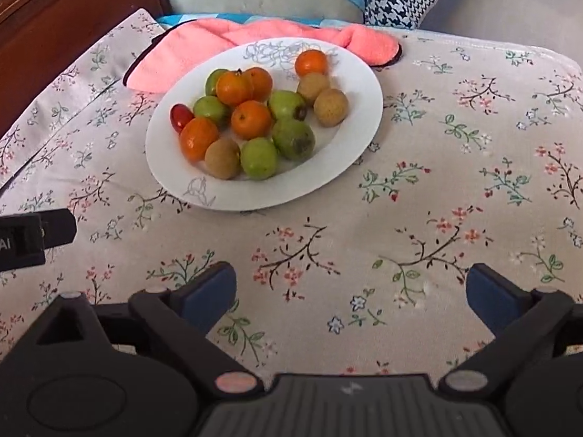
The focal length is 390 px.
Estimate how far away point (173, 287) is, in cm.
23.5
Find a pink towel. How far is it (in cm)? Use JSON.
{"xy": [191, 43], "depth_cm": 39.3}
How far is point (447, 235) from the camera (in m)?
0.249
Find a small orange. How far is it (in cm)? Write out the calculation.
Pixel: (252, 117)
Edges: (231, 125), (270, 115)
Apparent span = √((270 - 231)² + (125 - 115)²) = 40 px
Physical span ≈ 3.2 cm
Distance from the camera = focal length × physical span / apparent span = 390 × 3.2 / 40 = 31.2 cm
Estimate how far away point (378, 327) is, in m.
0.215
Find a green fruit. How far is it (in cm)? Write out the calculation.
Pixel: (293, 136)
Edges: (272, 134), (314, 145)
Apparent span = √((314 - 272)² + (145 - 134)²) = 43 px
Physical span ≈ 3.3 cm
Distance from the camera = focal length × physical span / apparent span = 390 × 3.3 / 43 = 29.9 cm
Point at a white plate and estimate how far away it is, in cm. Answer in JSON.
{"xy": [339, 145], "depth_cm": 29.0}
